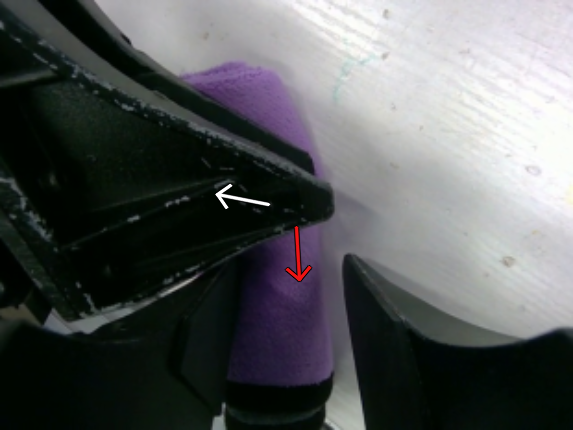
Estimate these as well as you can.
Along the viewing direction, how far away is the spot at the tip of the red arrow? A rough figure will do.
approx. 14 centimeters
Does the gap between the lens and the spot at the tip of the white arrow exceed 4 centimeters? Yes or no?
yes
